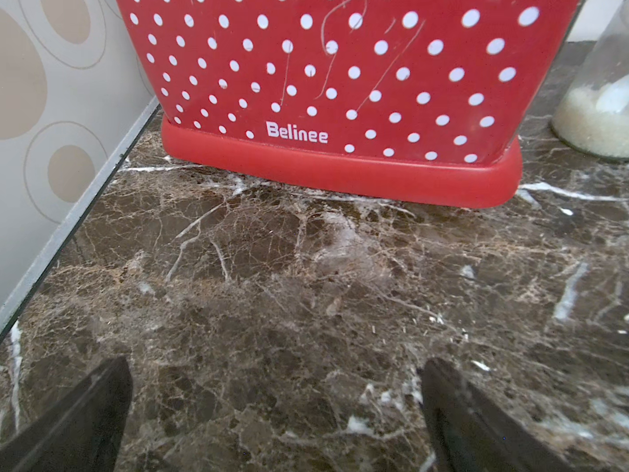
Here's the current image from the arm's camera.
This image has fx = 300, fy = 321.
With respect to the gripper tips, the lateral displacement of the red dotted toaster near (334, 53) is 32mm to the right.
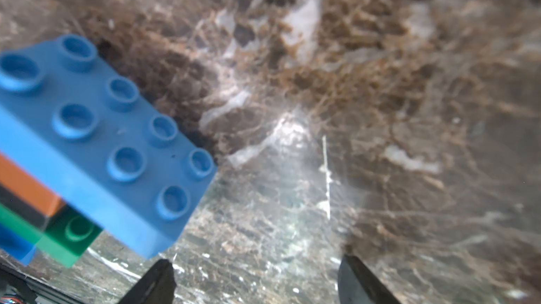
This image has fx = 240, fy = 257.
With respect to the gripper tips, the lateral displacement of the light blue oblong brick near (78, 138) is 47mm to the left.
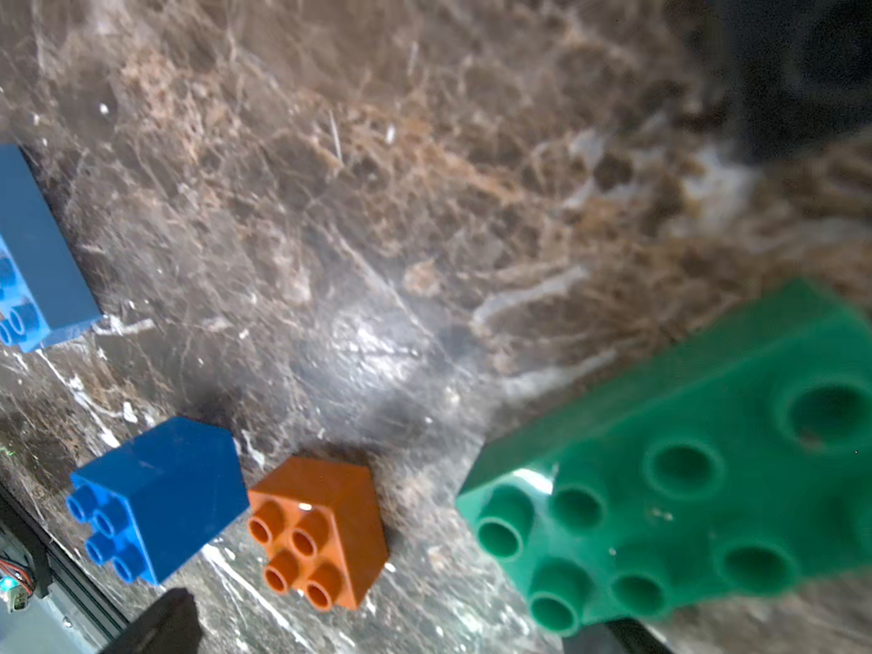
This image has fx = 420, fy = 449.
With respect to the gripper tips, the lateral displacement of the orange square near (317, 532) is 18mm to the left.
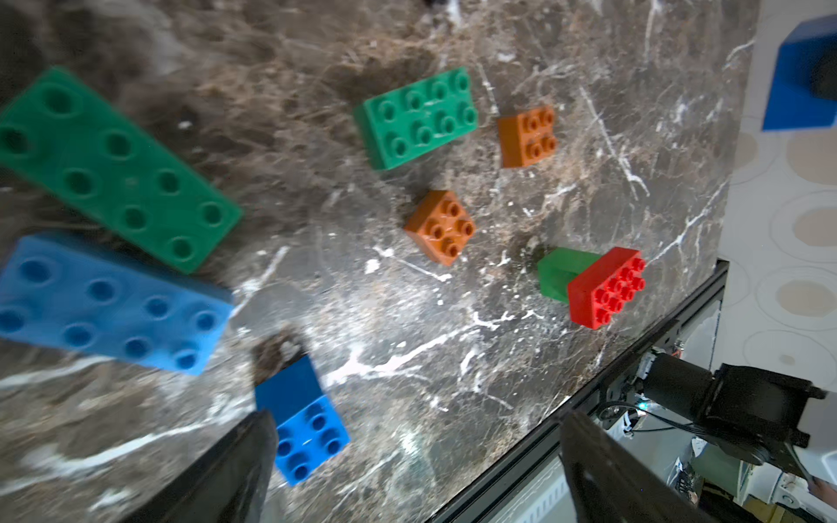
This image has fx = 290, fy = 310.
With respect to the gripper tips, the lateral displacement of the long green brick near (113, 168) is 102mm to the left.
